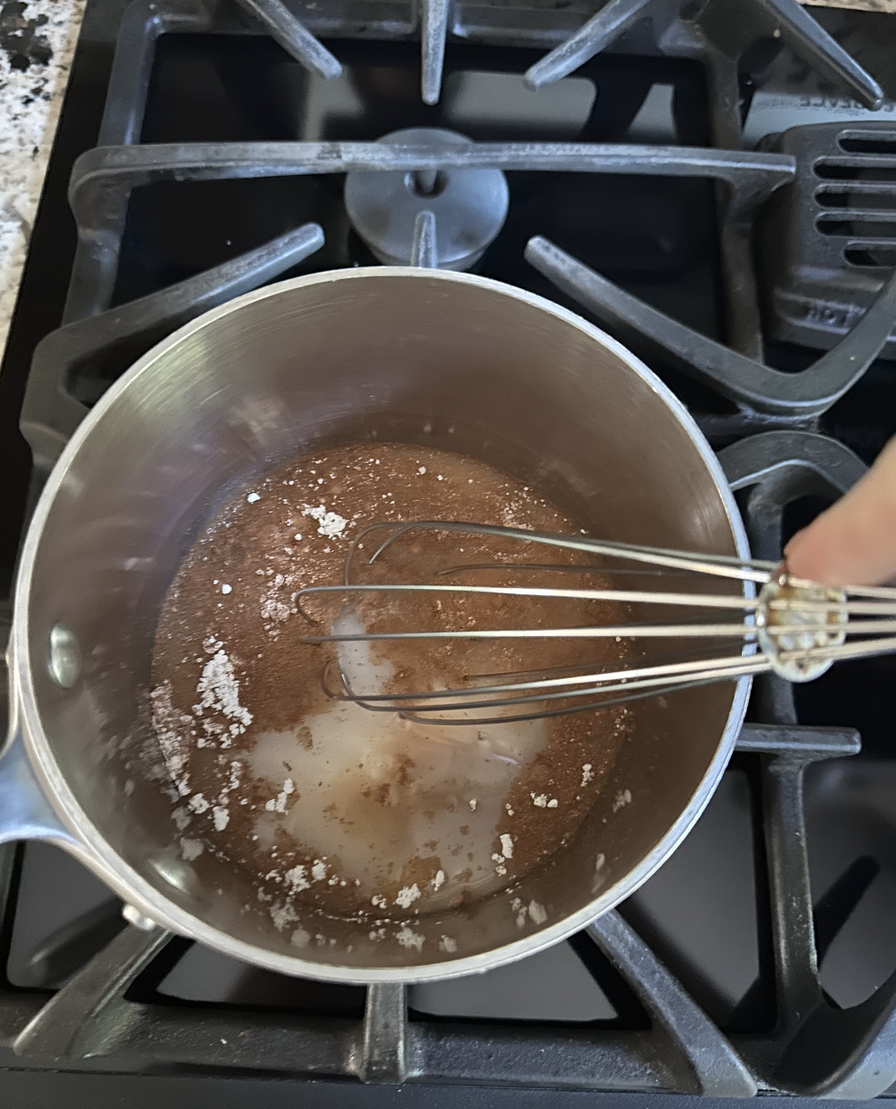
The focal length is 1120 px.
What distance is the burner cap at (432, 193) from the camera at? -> 400 mm
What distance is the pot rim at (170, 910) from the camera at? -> 307 mm
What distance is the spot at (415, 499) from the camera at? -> 441 mm
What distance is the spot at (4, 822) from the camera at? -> 301 mm
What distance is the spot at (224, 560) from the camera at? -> 430 mm
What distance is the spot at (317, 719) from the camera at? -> 417 mm
